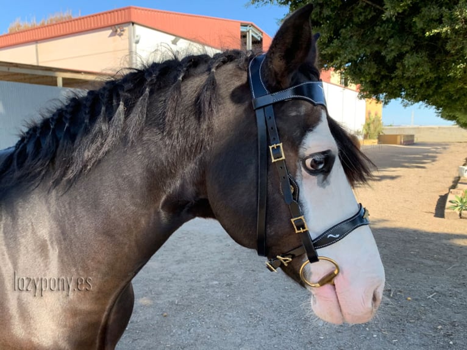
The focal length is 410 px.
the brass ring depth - 84.1 cm
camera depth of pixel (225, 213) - 87.1 cm
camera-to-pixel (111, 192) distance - 91.0 cm
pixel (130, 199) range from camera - 90.4 cm
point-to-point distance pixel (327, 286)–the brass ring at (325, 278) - 2.5 cm
